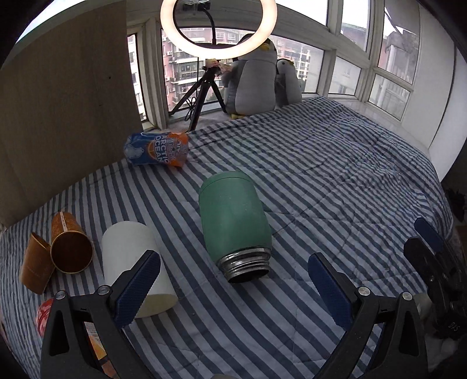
Question: Horizontally in the camera view, the space between the green cup at (233, 216) and the white cup at (131, 256) lies on which side of the green cup at (233, 216), right or left?
Answer: left

Question: Which way does the green cup at (233, 216) slide in the picture if it's pulled toward the white cup at (131, 256), left or right?
Answer: left

